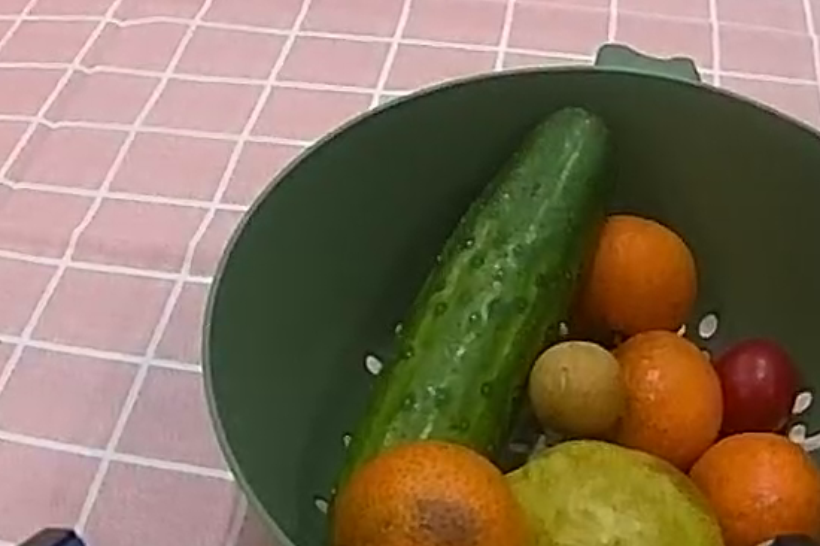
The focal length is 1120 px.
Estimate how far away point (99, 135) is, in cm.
44.6
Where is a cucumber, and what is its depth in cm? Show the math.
Pixel: (498, 288)
Opposite edges: (429, 273), (552, 332)
Span in the image = sqrt((552 - 429)^2 + (332 - 273)^2) = 136 px
Physical span: about 3.6 cm
Distance from the camera = focal length * physical span / span in the image = 1120 * 3.6 / 136 = 29.6 cm
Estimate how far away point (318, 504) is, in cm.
30.0
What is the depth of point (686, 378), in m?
0.304
